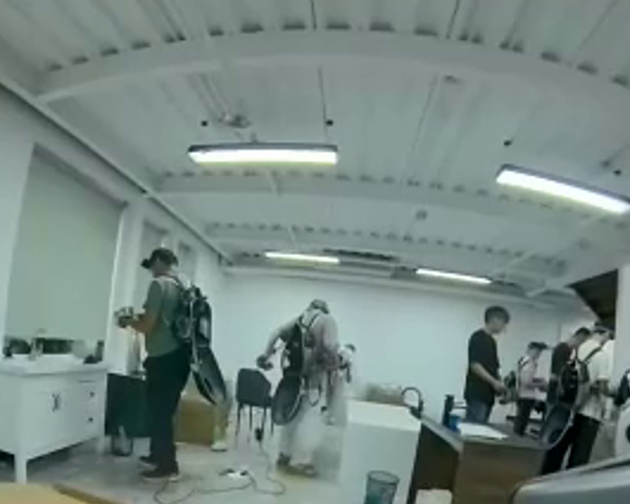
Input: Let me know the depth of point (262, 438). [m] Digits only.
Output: 3.49
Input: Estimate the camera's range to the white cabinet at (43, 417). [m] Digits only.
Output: 1.79
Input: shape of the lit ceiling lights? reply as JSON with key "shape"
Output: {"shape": "long, narrow rectangle"}
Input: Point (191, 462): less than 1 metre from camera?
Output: no
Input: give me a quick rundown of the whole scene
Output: A bright white room with several people standing around, some wearing dark backpack-like gear. There's a white cabinet on the left, and a dark counter and a mesh bin toward the right. Cables lie on the floor near the middle.
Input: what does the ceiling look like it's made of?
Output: Corrugated metal, painted white
